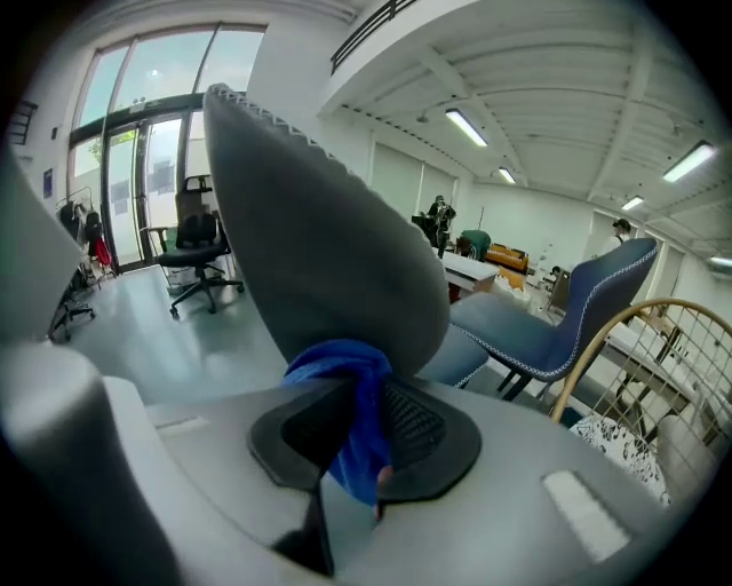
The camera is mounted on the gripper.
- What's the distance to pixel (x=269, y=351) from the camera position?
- ~0.88 meters
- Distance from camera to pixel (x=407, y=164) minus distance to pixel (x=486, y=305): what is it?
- ~2.90 meters
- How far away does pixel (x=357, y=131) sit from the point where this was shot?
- ~2.52 meters
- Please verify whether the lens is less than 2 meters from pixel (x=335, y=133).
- nope
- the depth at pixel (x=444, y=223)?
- ~3.25 meters
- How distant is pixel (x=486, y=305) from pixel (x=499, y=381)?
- ~0.65 meters
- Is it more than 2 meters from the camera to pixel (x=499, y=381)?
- nope
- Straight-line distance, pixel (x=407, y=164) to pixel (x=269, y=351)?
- ~4.47 meters
